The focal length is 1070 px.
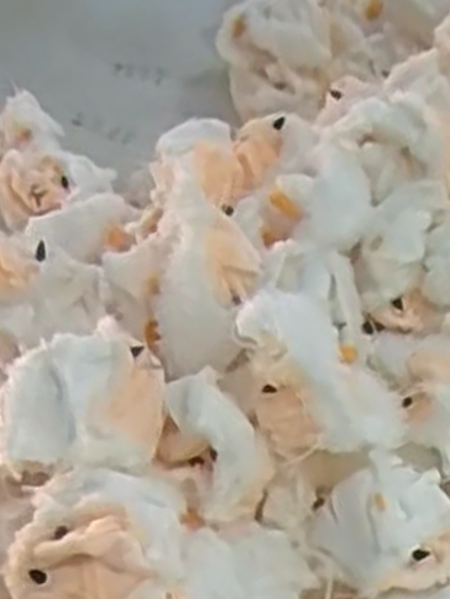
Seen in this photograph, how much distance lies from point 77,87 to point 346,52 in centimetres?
20.8

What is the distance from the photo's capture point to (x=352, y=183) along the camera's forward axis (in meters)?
0.445

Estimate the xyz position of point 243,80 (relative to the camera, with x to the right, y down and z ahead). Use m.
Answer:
(0.011, -0.119, 0.596)

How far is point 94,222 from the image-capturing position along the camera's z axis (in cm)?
48.7

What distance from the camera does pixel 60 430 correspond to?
34.2 cm

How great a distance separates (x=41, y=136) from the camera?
564mm

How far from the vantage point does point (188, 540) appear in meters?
0.337

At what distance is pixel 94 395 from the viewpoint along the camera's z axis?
35.1cm

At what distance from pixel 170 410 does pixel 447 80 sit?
0.211 m

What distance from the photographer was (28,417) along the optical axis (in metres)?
0.343

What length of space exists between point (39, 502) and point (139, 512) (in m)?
0.033

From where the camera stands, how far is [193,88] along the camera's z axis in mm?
670

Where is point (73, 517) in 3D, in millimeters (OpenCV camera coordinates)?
(-46, 67, 323)

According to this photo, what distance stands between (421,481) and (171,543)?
0.339ft

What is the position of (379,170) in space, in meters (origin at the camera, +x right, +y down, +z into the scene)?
(0.065, -0.053, 0.449)

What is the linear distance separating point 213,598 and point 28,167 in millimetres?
286

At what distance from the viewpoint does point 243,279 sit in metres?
0.401
